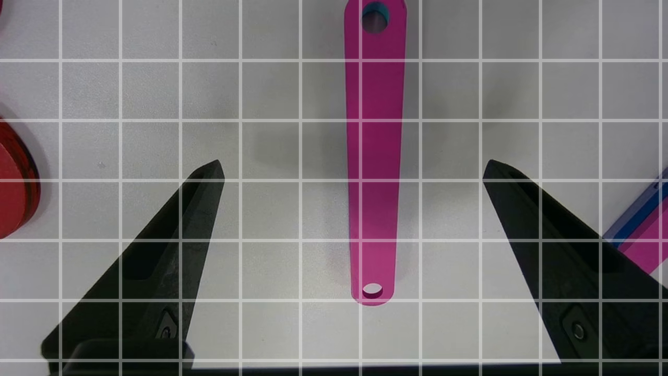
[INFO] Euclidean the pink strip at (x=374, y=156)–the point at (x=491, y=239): 74 mm.
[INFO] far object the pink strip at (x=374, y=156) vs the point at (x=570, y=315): The pink strip at (x=374, y=156).
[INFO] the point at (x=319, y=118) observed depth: 132 mm.
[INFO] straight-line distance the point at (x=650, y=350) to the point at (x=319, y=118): 110 mm.
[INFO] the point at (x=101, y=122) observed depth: 133 mm.
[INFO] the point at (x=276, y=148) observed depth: 137 mm.
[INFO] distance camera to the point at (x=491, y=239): 156 mm.
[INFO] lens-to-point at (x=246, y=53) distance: 122 mm.
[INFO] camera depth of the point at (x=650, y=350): 61 mm.
